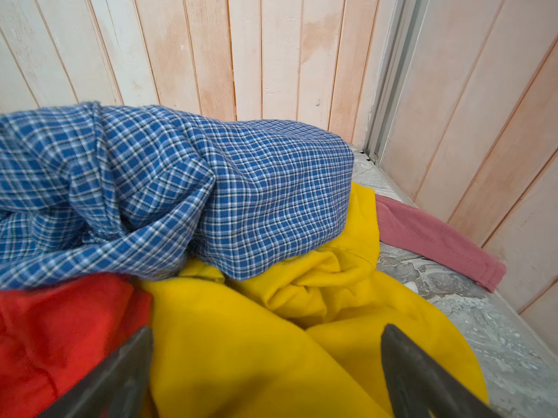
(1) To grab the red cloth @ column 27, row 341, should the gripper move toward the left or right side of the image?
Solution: left
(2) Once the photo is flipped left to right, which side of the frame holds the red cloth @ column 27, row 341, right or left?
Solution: right
